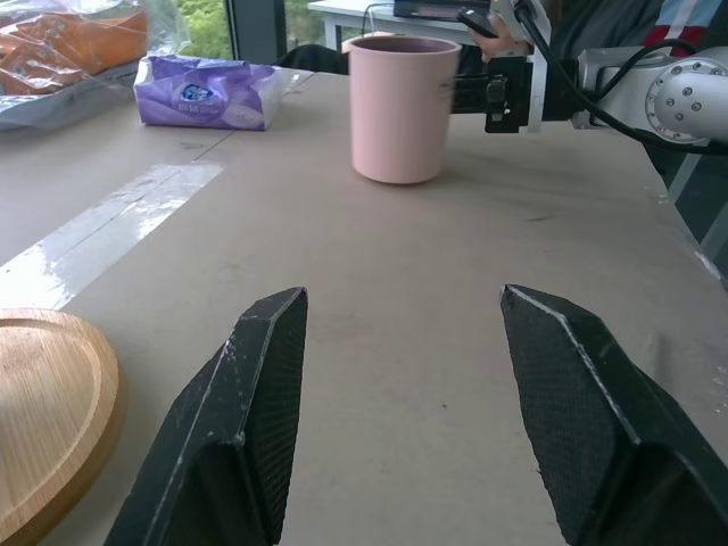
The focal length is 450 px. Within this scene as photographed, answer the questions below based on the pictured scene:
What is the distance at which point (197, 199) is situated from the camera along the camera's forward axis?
349 millimetres

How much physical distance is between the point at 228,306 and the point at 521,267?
18.4 centimetres

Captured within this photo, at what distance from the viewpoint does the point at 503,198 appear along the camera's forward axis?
366mm

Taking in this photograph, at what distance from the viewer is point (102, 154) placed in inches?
16.11

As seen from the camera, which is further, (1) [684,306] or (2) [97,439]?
(1) [684,306]

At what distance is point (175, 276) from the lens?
271 millimetres

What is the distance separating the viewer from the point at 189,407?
64mm

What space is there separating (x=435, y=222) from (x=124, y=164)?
0.277 meters

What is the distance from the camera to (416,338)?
9.33 inches

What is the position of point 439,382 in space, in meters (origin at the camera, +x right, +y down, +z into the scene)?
(0.036, 0.052, 0.214)

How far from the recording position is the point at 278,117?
1.631 feet

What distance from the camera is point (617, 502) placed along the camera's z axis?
6.3cm

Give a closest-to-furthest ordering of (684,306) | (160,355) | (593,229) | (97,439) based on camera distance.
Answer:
(97,439)
(160,355)
(684,306)
(593,229)

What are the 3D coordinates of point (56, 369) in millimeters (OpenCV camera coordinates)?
(-137, 42, 198)

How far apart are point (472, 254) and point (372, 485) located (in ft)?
0.571

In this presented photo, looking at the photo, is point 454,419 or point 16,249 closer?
point 454,419

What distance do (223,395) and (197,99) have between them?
0.463 m

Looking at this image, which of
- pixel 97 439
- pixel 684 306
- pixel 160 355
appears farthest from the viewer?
pixel 684 306

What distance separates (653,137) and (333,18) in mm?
992

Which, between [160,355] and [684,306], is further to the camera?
[684,306]

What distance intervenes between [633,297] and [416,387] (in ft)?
0.520

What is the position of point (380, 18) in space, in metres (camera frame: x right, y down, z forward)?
(0.041, -0.617, 1.073)

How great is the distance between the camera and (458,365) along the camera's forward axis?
8.78 inches
